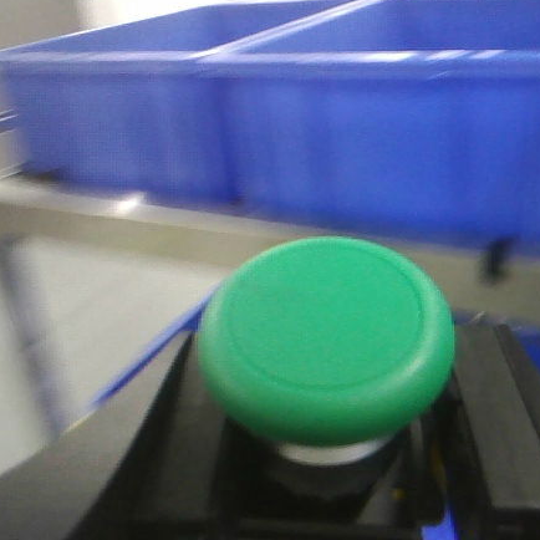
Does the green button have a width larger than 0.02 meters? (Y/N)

Y

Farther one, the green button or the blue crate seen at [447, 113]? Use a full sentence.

Of the green button and the blue crate seen at [447, 113], the more distant from the viewpoint is the blue crate.

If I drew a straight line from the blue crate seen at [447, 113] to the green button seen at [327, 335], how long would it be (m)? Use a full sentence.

Going straight from the blue crate seen at [447, 113] to the green button seen at [327, 335] covers 0.455 meters.

